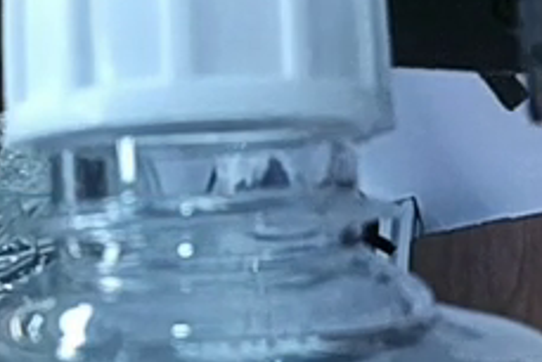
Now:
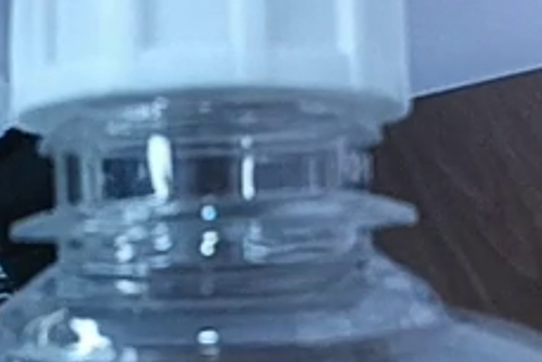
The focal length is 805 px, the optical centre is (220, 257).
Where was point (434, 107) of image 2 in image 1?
out of view
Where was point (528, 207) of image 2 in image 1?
out of view
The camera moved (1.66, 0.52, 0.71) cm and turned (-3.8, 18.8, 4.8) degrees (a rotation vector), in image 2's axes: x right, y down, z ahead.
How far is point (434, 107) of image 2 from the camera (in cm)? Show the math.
In image 1: out of view, so can't triangulate
Depth ≈ 66.1 cm
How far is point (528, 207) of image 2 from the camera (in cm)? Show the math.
In image 1: out of view, so can't triangulate
Depth ≈ 53.4 cm
